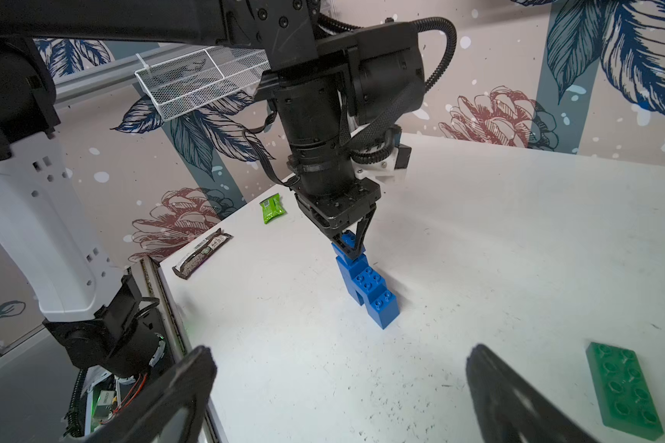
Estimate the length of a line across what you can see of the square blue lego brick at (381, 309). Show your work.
Actual size: about 3.8 cm
Edges: (373, 318), (395, 297)
Size in the image = sqrt((395 - 373)^2 + (318 - 297)^2) = 30 px
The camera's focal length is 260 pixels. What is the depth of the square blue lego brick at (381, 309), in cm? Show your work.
Depth = focal length * actual size / size in the image = 260 * 3.8 / 30 = 32.9 cm
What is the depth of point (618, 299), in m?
0.299
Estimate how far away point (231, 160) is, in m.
0.723
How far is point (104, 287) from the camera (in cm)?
31.6
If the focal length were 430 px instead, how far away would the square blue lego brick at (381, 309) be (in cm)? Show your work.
Depth = focal length * actual size / size in the image = 430 * 3.8 / 30 = 54.5 cm
